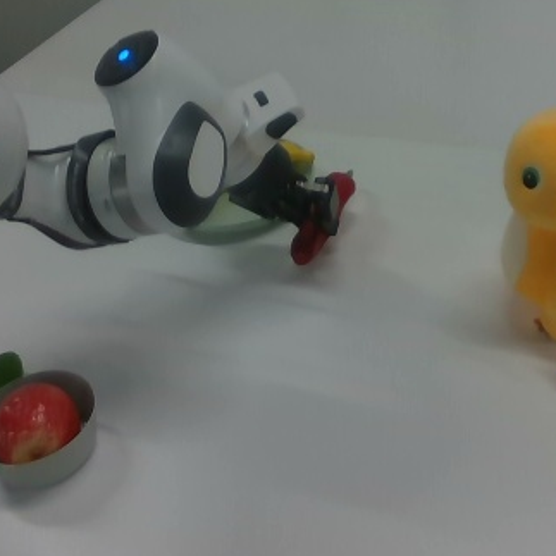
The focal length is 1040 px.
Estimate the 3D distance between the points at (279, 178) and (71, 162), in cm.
22.2
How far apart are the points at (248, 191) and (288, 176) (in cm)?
4.6
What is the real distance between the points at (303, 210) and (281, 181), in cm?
6.6
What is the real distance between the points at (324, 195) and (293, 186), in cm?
3.3
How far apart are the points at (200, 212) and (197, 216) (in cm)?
0.4
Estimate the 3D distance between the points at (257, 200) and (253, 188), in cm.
2.1
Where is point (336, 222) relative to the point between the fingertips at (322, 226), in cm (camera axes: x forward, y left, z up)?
-2.2, -1.5, 0.5
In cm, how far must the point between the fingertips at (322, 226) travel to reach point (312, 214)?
6.4
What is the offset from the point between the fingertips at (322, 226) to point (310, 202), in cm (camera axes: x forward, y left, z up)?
-6.2, 1.4, 2.9
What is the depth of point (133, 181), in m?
0.903
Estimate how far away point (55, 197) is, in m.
0.939
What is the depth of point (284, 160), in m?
1.077
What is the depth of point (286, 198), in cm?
110.7
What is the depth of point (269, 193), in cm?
107.1
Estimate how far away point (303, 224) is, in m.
1.192
